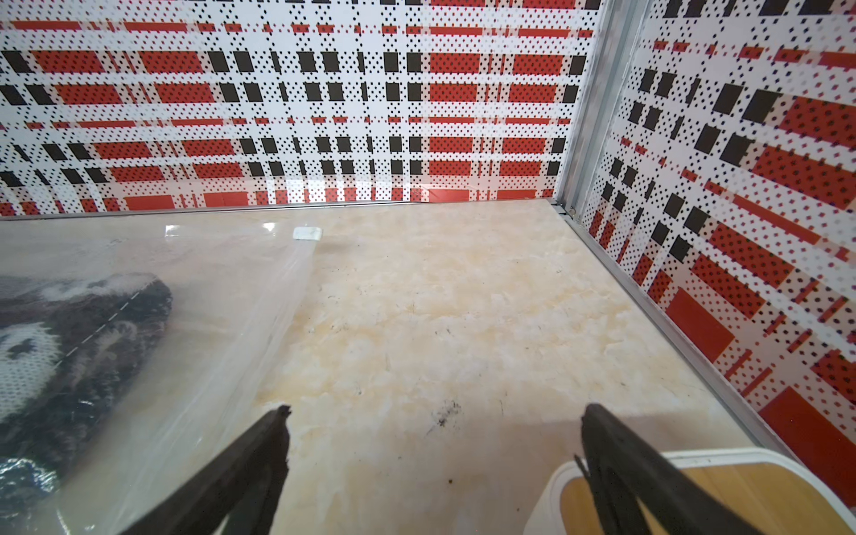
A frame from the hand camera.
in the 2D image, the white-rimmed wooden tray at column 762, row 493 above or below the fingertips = below
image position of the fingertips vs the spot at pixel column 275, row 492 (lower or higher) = higher
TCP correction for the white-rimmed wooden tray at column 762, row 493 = right by 15.2 cm and down by 6.2 cm
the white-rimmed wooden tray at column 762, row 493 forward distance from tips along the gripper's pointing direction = 1.8 cm
